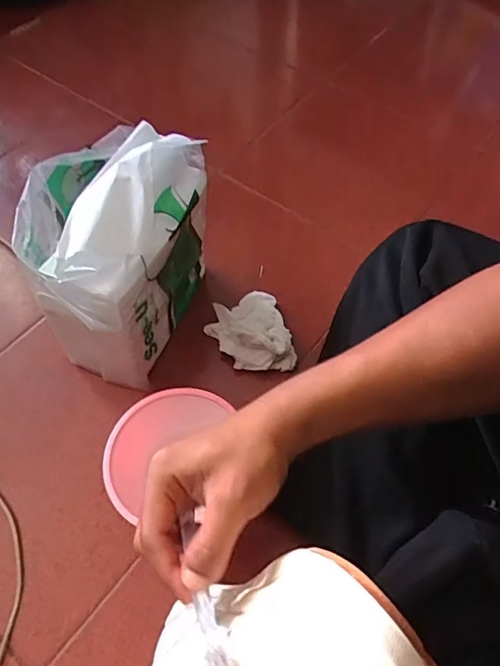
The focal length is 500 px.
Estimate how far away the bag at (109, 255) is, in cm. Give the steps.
Edge pixels: (141, 122), (141, 389)
Actual size ≈ 29.5 cm
Apparent size = 389 - 122 = 267 px
Depth = focal length * actual size / apparent size = 500 * 29.5 / 267 = 55.2 cm
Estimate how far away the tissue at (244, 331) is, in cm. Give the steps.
Edge pixels: (203, 331), (290, 331)
Actual size ≈ 10.5 cm
Apparent size = 290 - 203 = 87 px
Depth = focal length * actual size / apparent size = 500 * 10.5 / 87 = 60.3 cm
